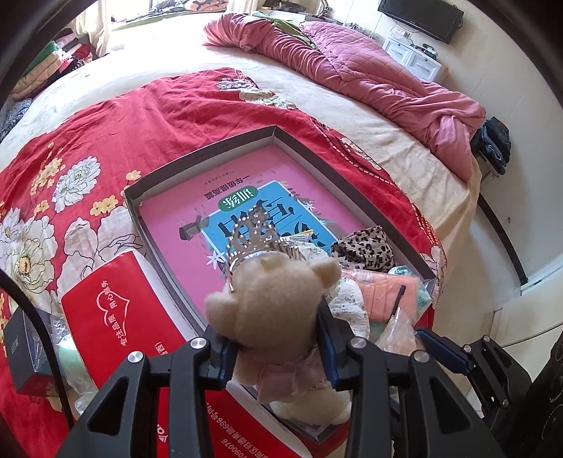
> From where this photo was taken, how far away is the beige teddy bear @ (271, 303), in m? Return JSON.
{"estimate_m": 0.075}
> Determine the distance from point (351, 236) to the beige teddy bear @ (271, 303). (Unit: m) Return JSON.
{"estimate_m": 0.165}
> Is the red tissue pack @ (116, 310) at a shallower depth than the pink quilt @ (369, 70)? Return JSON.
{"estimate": true}
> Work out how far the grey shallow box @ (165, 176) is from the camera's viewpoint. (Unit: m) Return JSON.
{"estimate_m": 0.213}
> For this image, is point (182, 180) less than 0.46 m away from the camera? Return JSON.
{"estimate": true}
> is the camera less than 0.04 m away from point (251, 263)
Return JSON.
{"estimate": false}
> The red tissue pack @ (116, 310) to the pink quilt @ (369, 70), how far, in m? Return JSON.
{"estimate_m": 0.774}
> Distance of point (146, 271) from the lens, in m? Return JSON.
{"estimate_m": 0.113}
